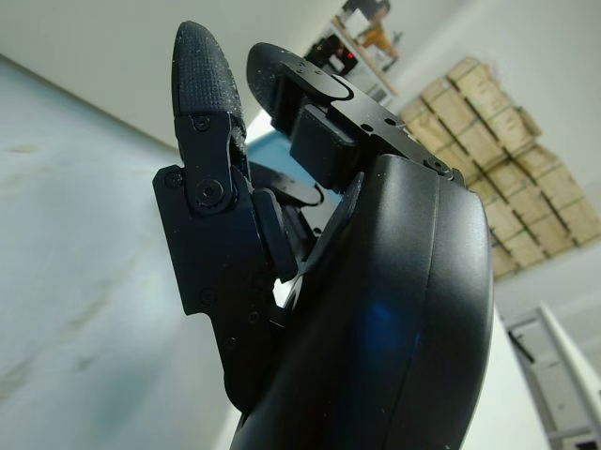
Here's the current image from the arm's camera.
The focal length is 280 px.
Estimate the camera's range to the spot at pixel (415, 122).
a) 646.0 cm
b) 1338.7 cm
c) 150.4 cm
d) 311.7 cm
d
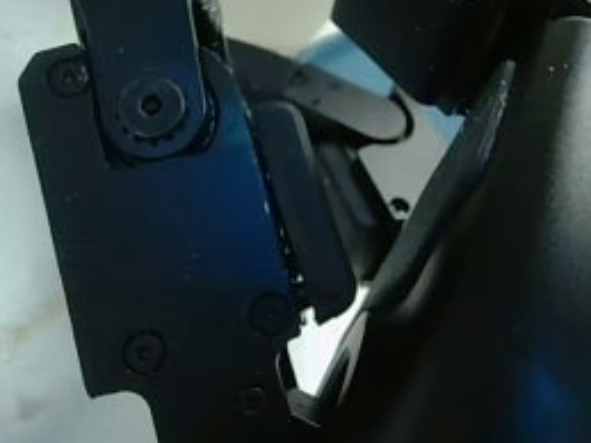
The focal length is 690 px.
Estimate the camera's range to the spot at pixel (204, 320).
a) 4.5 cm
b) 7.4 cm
b
